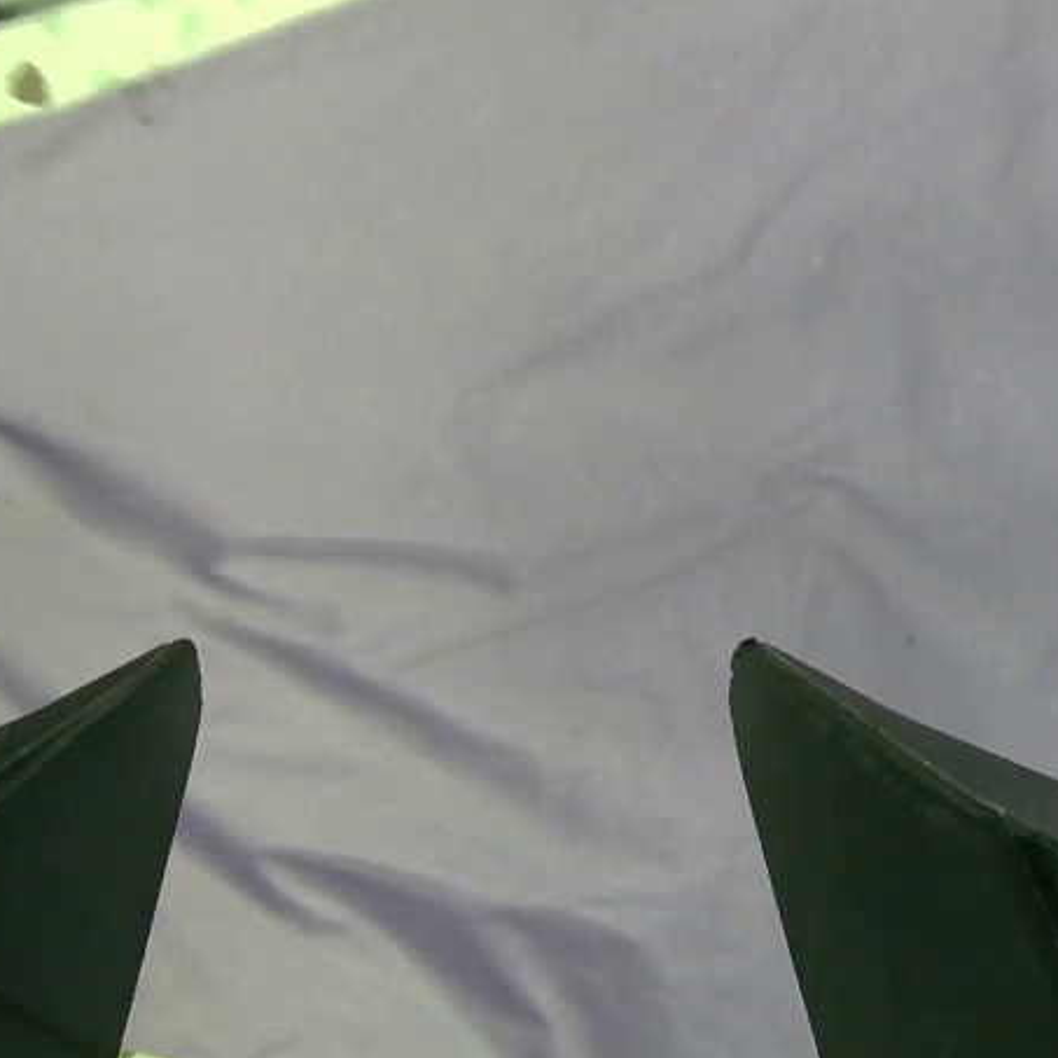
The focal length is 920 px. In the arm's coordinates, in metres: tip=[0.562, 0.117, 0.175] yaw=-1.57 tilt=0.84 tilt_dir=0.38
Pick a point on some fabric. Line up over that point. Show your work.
Fabric: pixel (491, 349)
Where the gripper would land: (649, 557)
Error right in the picture ≈ -0.051 m
Error up in the picture ≈ 0.065 m
Picture right, in the arm's axes = (cos(yaw), sin(yaw)) = (cos(-1.57), sin(-1.57)) = (0.001, -1.000)
Picture up, in the arm's axes = (-sin(yaw), cos(yaw)) = (1.000, 0.001)
Move = error right × picture right + error up × picture up = -0.051 × (0.001, -1.000) + 0.065 × (1.000, 0.001) = (0.065, 0.051) m
Target = tip + move = (0.562, 0.117) + (0.065, 0.051) = (0.627, 0.168) m
Distance to move = √(0.065² + 0.051²) = 0.083 m
Lined up before the move (within 0.02 m)? 0.083 ≥ 0.02, so no
